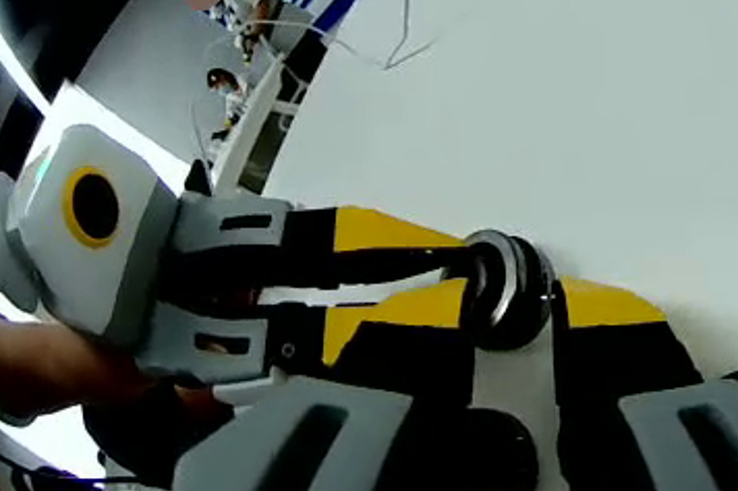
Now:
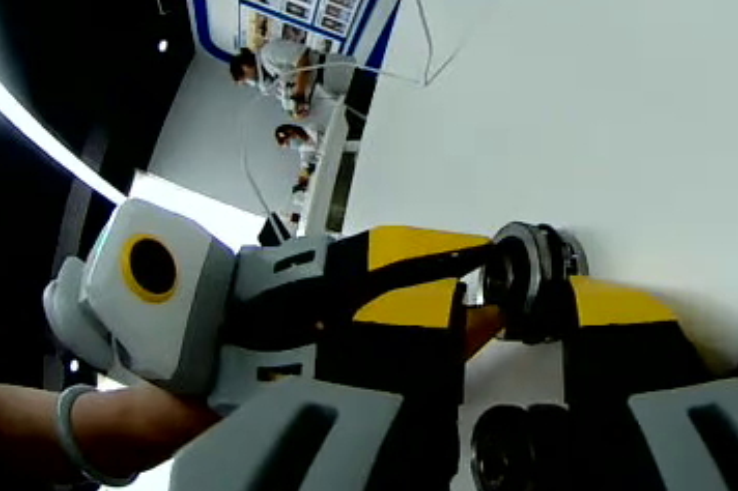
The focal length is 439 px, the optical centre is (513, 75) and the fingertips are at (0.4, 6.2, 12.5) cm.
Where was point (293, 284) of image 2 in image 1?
[243, 248]
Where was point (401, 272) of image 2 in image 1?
[369, 259]
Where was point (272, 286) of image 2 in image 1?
[218, 245]
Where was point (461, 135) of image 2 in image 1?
[422, 130]
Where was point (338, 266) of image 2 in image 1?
[297, 238]
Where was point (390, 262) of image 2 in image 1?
[362, 247]
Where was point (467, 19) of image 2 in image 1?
[449, 12]
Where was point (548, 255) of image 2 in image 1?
[524, 267]
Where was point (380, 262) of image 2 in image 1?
[349, 244]
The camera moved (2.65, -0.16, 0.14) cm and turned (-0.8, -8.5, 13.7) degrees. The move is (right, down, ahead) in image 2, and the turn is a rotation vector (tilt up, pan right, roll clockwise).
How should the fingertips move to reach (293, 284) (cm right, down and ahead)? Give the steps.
Same point in image 1: (243, 248)
Lens distortion: noticeable, but triangulation still works here
Without the rotation = (243, 248) rotated by (0.8, 8.5, -13.7) degrees = (369, 277)
Disparity in x = 369 - 293 = 76 px
Pixels from centre = 369 - 513 = -144 px
Depth = (focal length · move right - pixels from centre · move ahead) / disparity = (439 · 2.65 - (-144) · 0.14) / 76 = (1163.35 - (-20.16)) / 76 = 1183.51 / 76 = 15.6 cm
Right of the camera ≈ -9.5 cm
Down from the camera ≈ 9.0 cm
From the fingertips = (right, down, depth) - fingertips = (-9.5, 9.0, 15.6) - (0.4, 6.2, 12.5) = (-9.9, 2.8, 3.1) cm
Between the fingers? no
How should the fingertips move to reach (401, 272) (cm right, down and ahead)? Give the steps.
Same point in image 1: (369, 259)
Lens distortion: noticeable, but triangulation still works here
Without the rotation = (369, 259) rotated by (0.8, 8.5, -13.7) degrees = (483, 267)
Disparity in x = 483 - 401 = 82 px
Pixels from centre = 483 - 513 = -30 px
Depth = (focal length · move right - pixels from centre · move ahead) / disparity = (439 · 2.65 - (-30) · 0.14) / 82 = (1163.35 - (-4.2)) / 82 = 1167.55 / 82 = 14.2 cm
Right of the camera ≈ -4.0 cm
Down from the camera ≈ 7.0 cm
From the fingertips = (right, down, depth) - fingertips = (-4.0, 7.0, 14.2) - (0.4, 6.2, 12.5) = (-4.4, 0.8, 1.7) cm
Between the fingers? no
